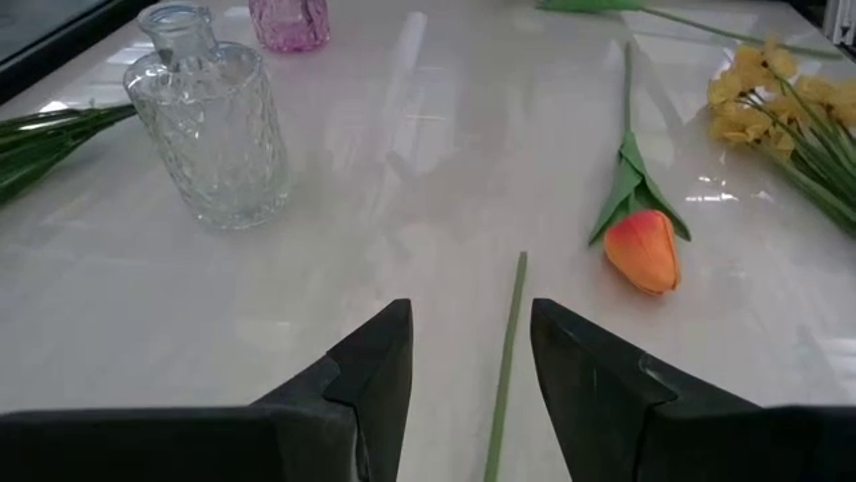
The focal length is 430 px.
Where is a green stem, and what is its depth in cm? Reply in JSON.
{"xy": [500, 423], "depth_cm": 18.2}
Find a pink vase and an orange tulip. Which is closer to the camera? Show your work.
Pink vase: pixel (289, 20), depth ≈ 39.0 cm
Orange tulip: pixel (639, 238), depth ≈ 21.8 cm
Comparison: 21.8 < 39.0
Closer: orange tulip
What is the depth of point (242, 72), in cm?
20.6
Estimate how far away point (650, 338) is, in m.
0.212
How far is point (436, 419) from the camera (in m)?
0.183
